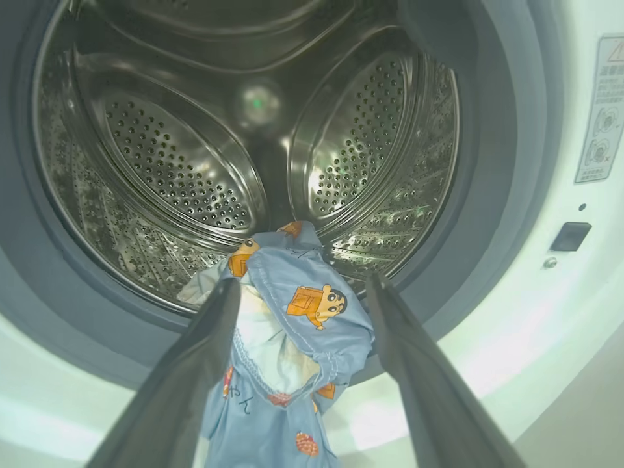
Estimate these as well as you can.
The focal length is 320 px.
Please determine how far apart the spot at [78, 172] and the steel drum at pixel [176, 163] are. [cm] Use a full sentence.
The spot at [78, 172] and the steel drum at pixel [176, 163] are 13.9 centimetres apart.
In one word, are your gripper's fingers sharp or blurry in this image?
Blurry
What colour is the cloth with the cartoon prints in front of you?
Light blue
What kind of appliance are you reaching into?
A front-loading laundry machine
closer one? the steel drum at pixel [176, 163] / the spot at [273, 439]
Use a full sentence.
Comparing how far the steel drum at pixel [176, 163] and the spot at [273, 439] are from the camera, the nearer is the spot at [273, 439].
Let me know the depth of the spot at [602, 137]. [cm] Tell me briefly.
The depth of the spot at [602, 137] is 17.6 centimetres.
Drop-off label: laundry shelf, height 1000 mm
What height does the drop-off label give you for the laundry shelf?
The label gives a height of 1000 mm.
